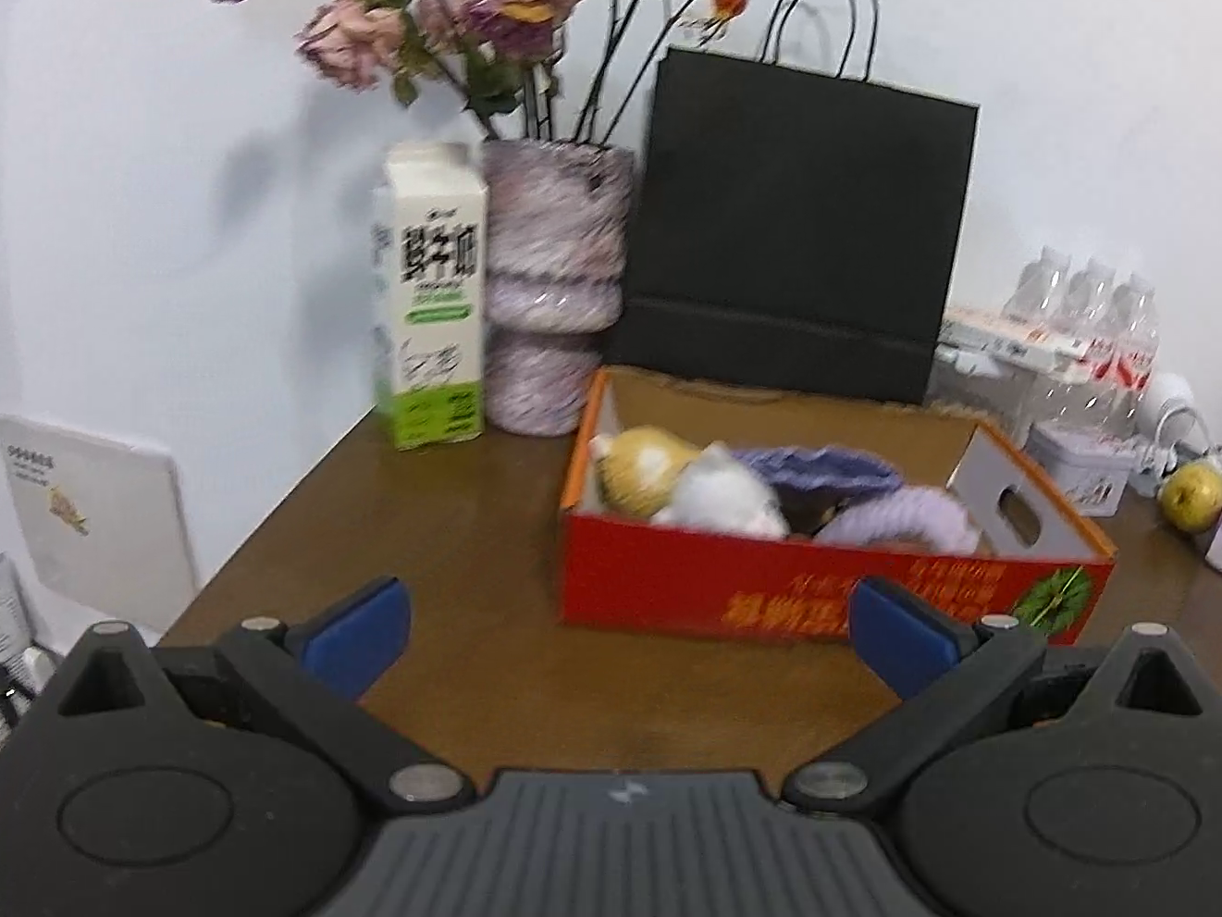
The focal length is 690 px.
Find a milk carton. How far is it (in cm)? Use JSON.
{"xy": [430, 202], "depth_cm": 47.1}
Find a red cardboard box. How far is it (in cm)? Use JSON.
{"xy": [1042, 564], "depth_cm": 33.2}
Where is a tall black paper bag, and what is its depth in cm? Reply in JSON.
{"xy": [796, 222], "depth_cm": 51.0}
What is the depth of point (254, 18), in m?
0.562
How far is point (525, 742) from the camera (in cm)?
28.0
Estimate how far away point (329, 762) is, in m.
0.063
